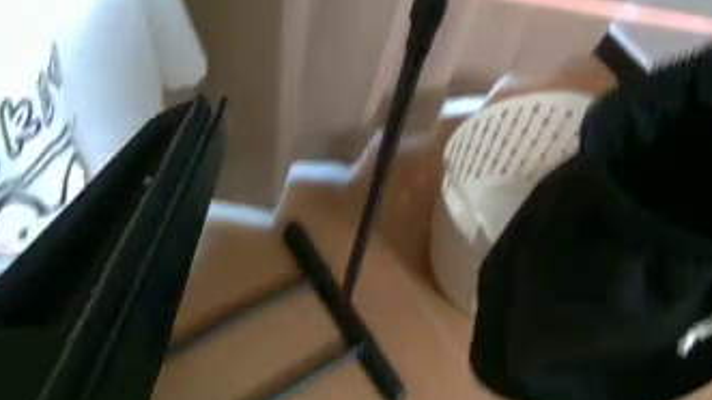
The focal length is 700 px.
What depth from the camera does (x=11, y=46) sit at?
0.459m

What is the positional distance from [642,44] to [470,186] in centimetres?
53.9

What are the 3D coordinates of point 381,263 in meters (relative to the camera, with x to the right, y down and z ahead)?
(0.061, 0.123, 1.425)

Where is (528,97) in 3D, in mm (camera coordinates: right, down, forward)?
(329, -195, 1275)

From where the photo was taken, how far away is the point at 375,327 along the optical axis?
4.416 ft

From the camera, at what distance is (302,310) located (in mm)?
1345

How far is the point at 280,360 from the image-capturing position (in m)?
1.294

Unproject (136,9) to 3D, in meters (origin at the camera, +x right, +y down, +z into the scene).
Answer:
(-0.194, -0.174, 0.640)

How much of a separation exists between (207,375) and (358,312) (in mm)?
290

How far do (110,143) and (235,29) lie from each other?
0.371 m

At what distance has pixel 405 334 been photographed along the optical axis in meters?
1.346

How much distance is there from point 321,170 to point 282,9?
536mm

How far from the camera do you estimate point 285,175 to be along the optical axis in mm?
1350

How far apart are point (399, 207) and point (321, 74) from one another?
0.407 m

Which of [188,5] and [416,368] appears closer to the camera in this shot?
[188,5]

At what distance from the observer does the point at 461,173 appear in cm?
137.8

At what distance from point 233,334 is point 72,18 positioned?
85.1cm

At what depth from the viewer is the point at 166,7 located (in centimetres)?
66.8

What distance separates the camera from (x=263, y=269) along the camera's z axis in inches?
54.49
